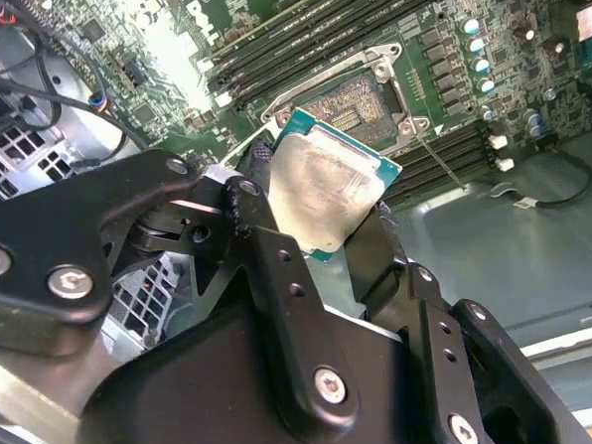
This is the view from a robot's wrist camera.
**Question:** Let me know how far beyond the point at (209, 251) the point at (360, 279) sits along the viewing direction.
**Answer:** Around 29 millimetres.

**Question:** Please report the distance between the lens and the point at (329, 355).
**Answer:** Around 68 millimetres.

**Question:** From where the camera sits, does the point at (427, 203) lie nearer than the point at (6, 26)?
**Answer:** No.

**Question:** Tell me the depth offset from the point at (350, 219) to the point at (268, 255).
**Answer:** Around -65 millimetres.

